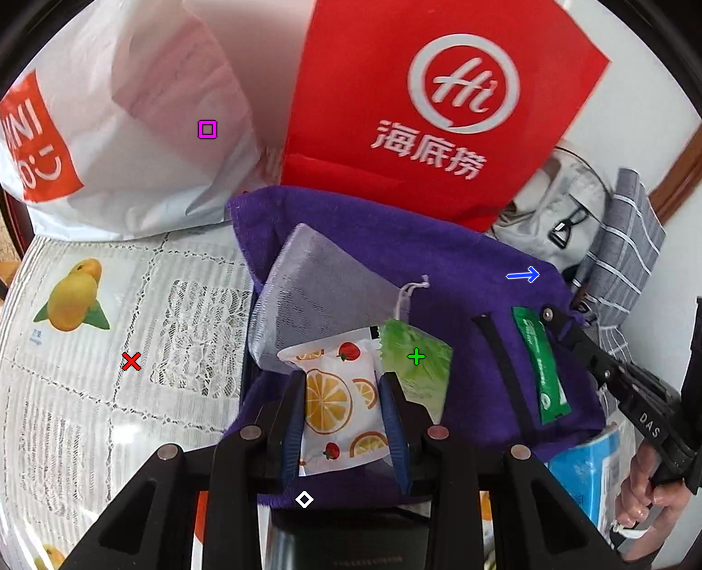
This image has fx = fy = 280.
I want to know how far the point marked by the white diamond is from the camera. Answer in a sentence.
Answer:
The camera is 4.0 inches from the point marked by the white diamond.
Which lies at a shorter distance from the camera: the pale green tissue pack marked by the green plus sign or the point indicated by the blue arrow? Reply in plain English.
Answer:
Closer: the pale green tissue pack marked by the green plus sign
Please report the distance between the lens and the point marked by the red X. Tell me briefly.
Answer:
About 5.3 inches.
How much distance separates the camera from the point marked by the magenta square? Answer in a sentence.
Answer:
That's 5.6 inches.
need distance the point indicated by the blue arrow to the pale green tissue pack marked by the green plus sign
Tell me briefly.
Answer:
~8.8 inches
